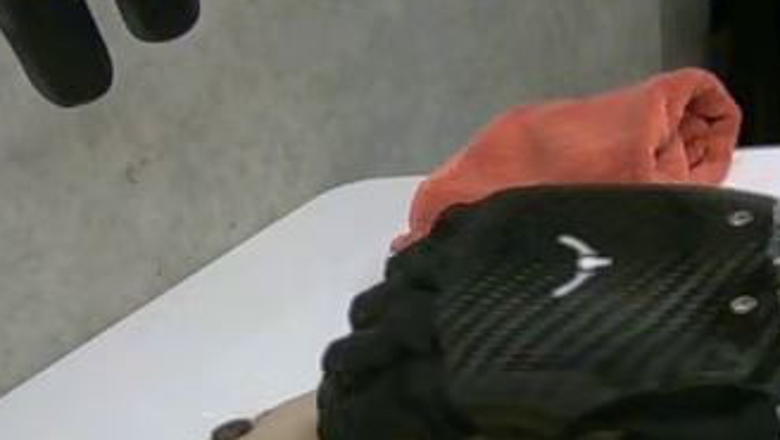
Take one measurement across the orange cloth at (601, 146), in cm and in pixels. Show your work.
Real size ≈ 23.1 cm
Edges: (421, 183), (740, 118)
Size in pixels = sqrt((740 - 421)^2 + (183 - 118)^2) = 326 px
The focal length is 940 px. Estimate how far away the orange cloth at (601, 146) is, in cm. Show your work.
Depth = focal length * real size / size in pixels = 940 * 23.1 / 326 = 66.6 cm
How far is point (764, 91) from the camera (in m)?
1.80
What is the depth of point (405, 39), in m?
1.09
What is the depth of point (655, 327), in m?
0.25
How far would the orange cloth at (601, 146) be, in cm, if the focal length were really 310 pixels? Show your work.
Depth = focal length * real size / size in pixels = 310 * 23.1 / 326 = 22.0 cm
